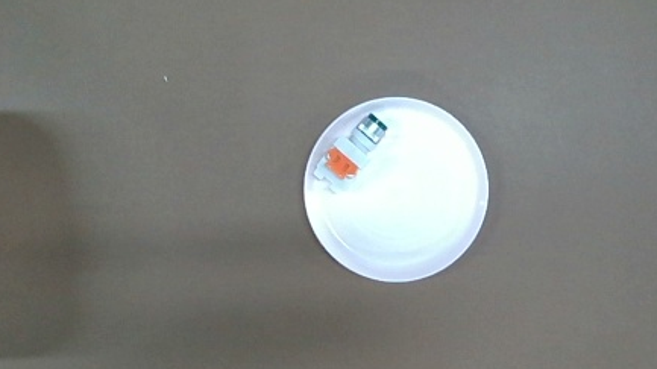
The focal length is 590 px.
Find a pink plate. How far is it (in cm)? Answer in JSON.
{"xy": [421, 220], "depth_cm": 60.2}
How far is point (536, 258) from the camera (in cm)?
61.1
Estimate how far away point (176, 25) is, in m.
0.58
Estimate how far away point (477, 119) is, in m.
0.59
